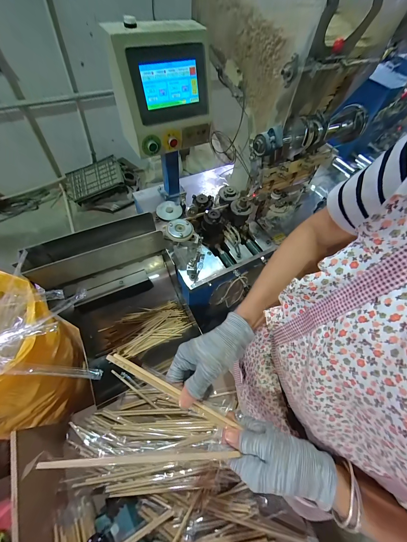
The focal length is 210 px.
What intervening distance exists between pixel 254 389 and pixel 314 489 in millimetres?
135

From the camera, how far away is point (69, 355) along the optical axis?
616mm

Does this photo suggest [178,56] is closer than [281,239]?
Yes

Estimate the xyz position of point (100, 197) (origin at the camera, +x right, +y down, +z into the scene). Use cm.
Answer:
(-76.9, -55.0, 159.8)

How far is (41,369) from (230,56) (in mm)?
918

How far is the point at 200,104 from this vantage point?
2.016 ft

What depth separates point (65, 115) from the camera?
1409 millimetres

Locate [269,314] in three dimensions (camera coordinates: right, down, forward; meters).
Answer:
(0.091, 0.059, 0.295)

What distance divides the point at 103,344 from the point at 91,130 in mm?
1546

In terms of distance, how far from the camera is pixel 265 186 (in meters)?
0.731

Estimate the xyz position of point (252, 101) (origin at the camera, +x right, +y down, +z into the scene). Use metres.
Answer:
(0.141, -0.491, 0.621)

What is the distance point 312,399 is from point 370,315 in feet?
0.375

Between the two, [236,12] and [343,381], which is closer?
[343,381]

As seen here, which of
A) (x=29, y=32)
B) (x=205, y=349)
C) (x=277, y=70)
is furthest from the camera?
(x=29, y=32)

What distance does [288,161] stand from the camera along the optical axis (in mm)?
675

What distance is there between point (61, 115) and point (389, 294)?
193.3 cm

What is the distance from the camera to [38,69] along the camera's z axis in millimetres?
1173

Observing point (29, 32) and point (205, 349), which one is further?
point (29, 32)

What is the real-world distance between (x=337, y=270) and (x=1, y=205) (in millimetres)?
2097

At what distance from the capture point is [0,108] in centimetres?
123.6

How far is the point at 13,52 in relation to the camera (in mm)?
1094

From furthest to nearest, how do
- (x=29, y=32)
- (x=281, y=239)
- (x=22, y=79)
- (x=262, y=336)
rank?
1. (x=22, y=79)
2. (x=29, y=32)
3. (x=281, y=239)
4. (x=262, y=336)

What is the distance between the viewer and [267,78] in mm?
555
